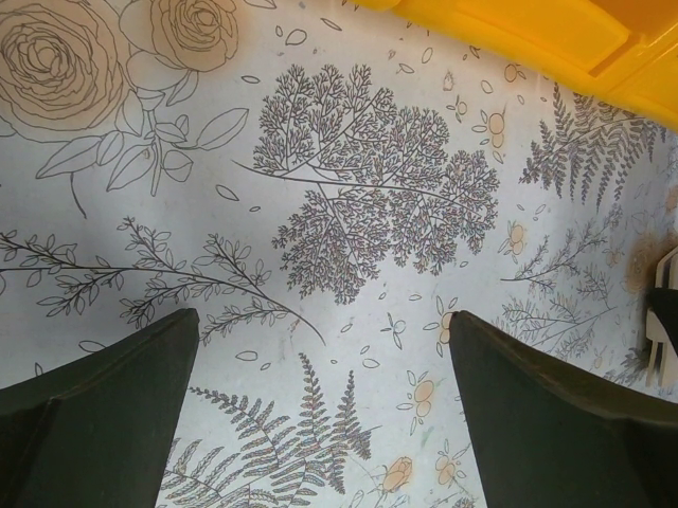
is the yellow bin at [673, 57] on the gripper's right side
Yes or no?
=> yes
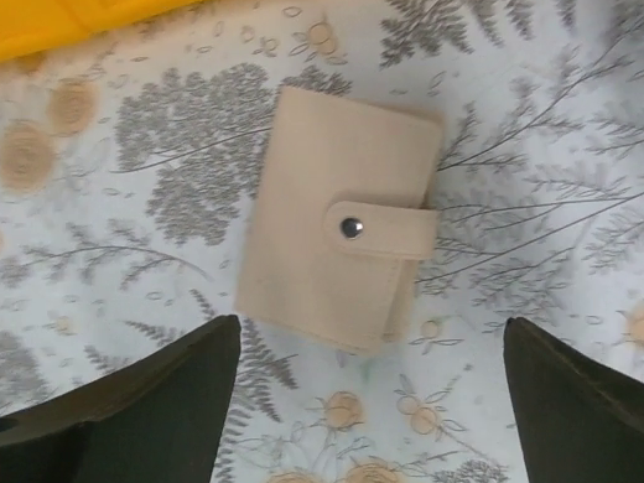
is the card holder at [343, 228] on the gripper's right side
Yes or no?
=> no
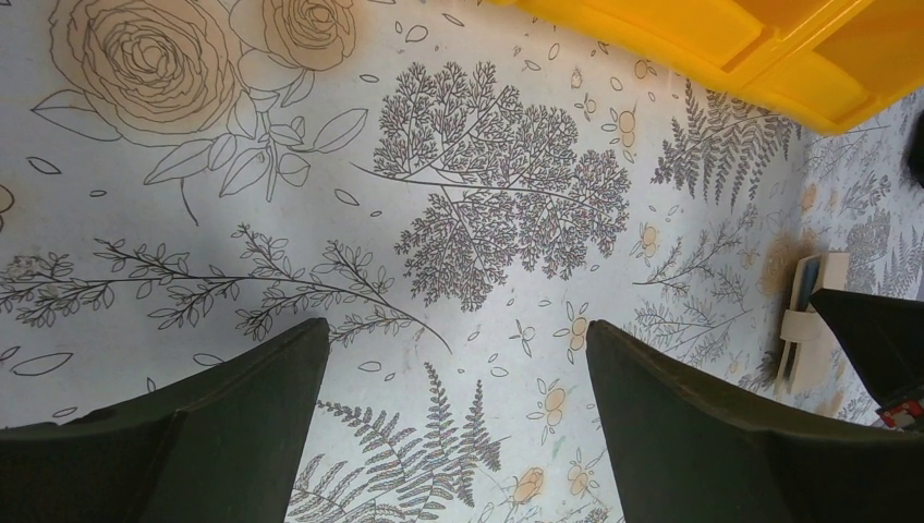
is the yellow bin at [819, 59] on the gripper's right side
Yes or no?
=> yes
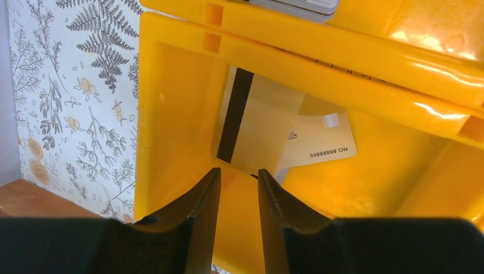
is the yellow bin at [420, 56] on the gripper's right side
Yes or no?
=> yes
